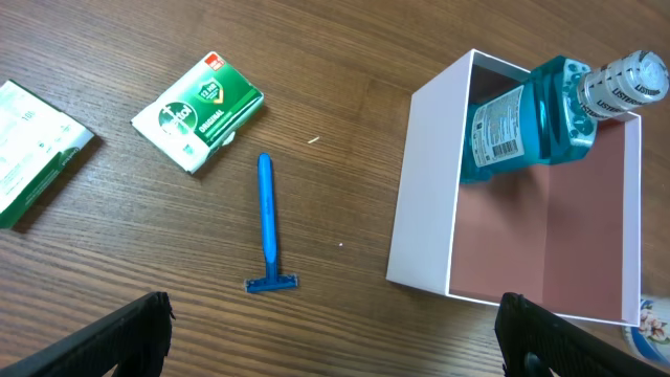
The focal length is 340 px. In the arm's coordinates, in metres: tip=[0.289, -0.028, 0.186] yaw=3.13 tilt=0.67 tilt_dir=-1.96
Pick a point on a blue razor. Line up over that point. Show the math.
Blue razor: at (275, 282)
Where the gripper would land: (266, 266)
Error right in the picture ≈ 0.009 m
Error up in the picture ≈ -0.013 m
Picture right, in the arm's axes = (cos(yaw), sin(yaw)) = (cos(3.13), sin(3.13)) = (-1.000, 0.012)
Picture up, in the arm's axes = (-sin(yaw), cos(yaw)) = (-0.012, -1.000)
Move = error right × picture right + error up × picture up = 0.009 × (-1.000, 0.012) + (-0.013) × (-0.012, -1.000) = (-0.009, 0.013) m
Target = tip + move = (0.289, -0.028) + (-0.009, 0.013) = (0.280, -0.015) m
Distance to move = √((-0.009)² + 0.013²) = 0.016 m
Already lined up (within 0.02 m)? 0.016 < 0.02, so yes
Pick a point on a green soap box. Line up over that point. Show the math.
Green soap box: at (190, 122)
Where the gripper would land: (266, 266)
Error right in the picture ≈ -0.063 m
Error up in the picture ≈ 0.107 m
Picture right, in the arm's axes = (cos(yaw), sin(yaw)) = (cos(3.13), sin(3.13)) = (-1.000, 0.012)
Picture up, in the arm's axes = (-sin(yaw), cos(yaw)) = (-0.012, -1.000)
Move = error right × picture right + error up × picture up = -0.063 × (-1.000, 0.012) + 0.107 × (-0.012, -1.000) = (0.062, -0.108) m
Target = tip + move = (0.289, -0.028) + (0.062, -0.108) = (0.351, -0.136) m
Distance to move = √(0.062² + (-0.108)²) = 0.125 m
Already lined up (within 0.02 m)? 0.125 ≥ 0.02, so no
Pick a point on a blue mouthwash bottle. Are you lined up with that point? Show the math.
Blue mouthwash bottle: at (531, 127)
Where the gripper would land: (266, 266)
Error right in the picture ≈ 0.185 m
Error up in the picture ≈ 0.107 m
Picture right, in the arm's axes = (cos(yaw), sin(yaw)) = (cos(3.13), sin(3.13)) = (-1.000, 0.012)
Picture up, in the arm's axes = (-sin(yaw), cos(yaw)) = (-0.012, -1.000)
Move = error right × picture right + error up × picture up = 0.185 × (-1.000, 0.012) + 0.107 × (-0.012, -1.000) = (-0.186, -0.105) m
Target = tip + move = (0.289, -0.028) + (-0.186, -0.105) = (0.103, -0.133) m
Distance to move = √((-0.186)² + (-0.105)²) = 0.214 m
Lined up (within 0.02 m)? 0.214 ≥ 0.02, so no
